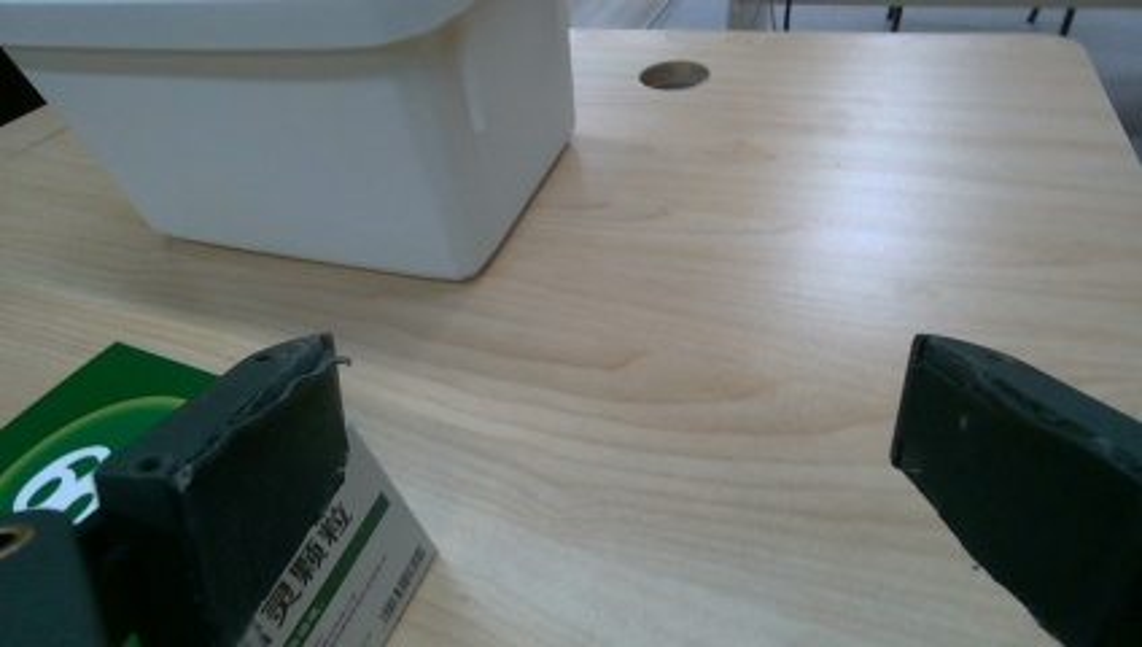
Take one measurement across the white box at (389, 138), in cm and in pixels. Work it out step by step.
Real size ≈ 24.2 cm
Edge pixels: (84, 138), (566, 138)
Size in pixels = 566 - 84 = 482 px
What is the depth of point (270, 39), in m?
0.199
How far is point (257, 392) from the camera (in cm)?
7.1
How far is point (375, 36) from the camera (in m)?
0.188
